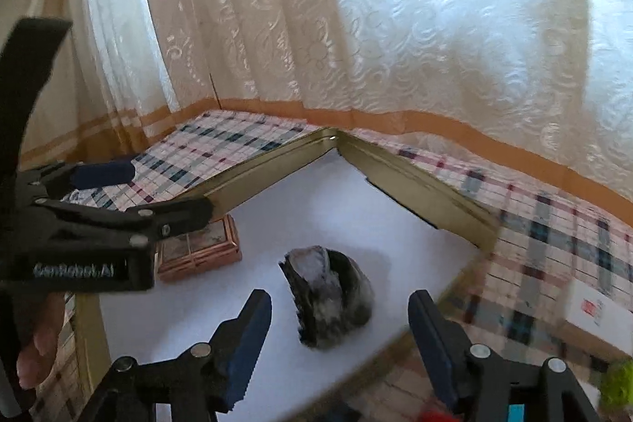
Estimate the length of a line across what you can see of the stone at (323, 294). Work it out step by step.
True size ≈ 4.6 cm
Edges: (294, 303), (370, 282)
Size in the image = √((370 - 294)² + (303 - 282)²) = 79 px
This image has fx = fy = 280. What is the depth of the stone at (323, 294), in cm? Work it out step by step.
Distance from the camera = focal length × true size / size in the image = 280 × 4.6 / 79 = 16.3 cm
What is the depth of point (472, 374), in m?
0.067
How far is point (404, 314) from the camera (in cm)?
17.3
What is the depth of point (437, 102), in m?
0.304
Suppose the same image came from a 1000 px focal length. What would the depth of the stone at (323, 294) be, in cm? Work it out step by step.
Distance from the camera = focal length × true size / size in the image = 1000 × 4.6 / 79 = 58.2 cm
